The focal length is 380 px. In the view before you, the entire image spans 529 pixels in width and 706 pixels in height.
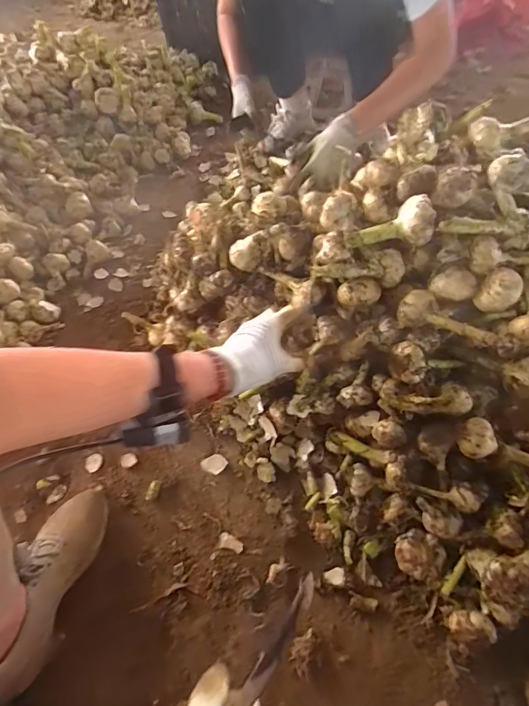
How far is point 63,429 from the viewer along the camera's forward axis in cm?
32.6

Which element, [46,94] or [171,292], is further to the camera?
[46,94]

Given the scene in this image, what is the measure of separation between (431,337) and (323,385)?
0.165 metres

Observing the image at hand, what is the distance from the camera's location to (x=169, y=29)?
4.437 feet

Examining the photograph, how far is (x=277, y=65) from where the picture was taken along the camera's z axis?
3.542ft

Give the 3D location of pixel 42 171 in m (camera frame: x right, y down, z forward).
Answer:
(-0.544, -0.445, 0.925)

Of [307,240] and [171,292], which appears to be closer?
[307,240]

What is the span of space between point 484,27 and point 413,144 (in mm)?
1286

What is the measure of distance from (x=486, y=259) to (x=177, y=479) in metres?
0.563

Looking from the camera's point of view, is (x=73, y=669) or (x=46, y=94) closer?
(x=73, y=669)

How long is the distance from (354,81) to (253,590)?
4.620 feet

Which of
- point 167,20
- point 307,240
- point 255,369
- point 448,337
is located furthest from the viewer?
point 167,20

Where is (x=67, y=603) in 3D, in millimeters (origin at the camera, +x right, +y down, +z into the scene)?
(-305, 388, 584)

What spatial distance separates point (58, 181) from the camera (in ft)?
3.040

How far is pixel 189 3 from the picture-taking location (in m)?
1.287

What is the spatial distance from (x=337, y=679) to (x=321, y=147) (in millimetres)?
879

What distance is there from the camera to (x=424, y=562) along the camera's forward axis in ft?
1.659

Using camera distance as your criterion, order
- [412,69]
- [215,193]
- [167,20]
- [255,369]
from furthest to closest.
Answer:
[167,20], [215,193], [412,69], [255,369]

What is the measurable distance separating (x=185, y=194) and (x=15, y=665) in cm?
99.4

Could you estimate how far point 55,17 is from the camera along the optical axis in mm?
1987

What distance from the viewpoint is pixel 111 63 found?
107.2 cm

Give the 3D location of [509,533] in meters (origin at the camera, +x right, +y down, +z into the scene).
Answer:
(0.306, 0.224, 0.470)

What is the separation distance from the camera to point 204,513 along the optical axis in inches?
23.65
